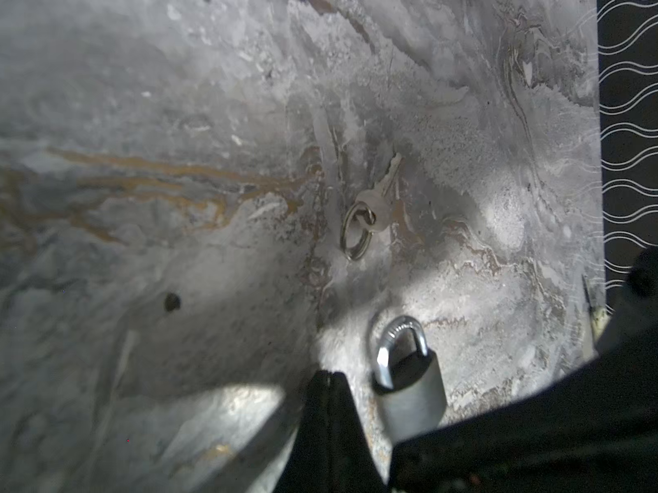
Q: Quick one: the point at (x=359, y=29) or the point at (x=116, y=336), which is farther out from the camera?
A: The point at (x=359, y=29), I'd say.
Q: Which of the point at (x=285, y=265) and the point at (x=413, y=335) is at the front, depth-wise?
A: Looks like the point at (x=285, y=265).
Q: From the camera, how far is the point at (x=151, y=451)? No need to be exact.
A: The camera is 71 mm from the point at (x=151, y=451).
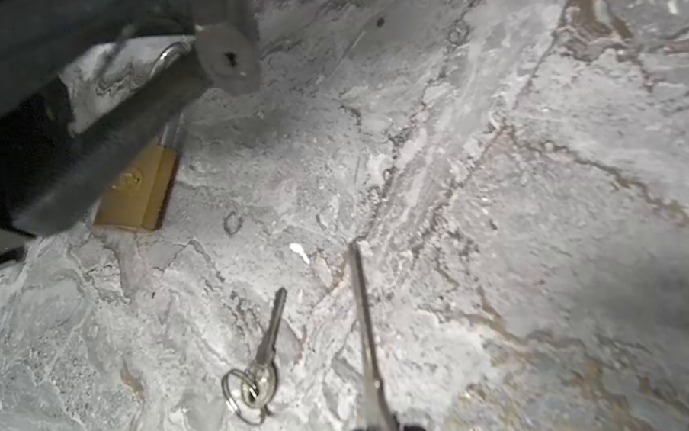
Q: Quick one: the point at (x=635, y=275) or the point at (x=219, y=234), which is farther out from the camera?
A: The point at (x=219, y=234), I'd say.
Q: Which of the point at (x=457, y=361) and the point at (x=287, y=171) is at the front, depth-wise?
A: Looks like the point at (x=457, y=361).
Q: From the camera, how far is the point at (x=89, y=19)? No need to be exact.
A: The camera is 101 mm from the point at (x=89, y=19).
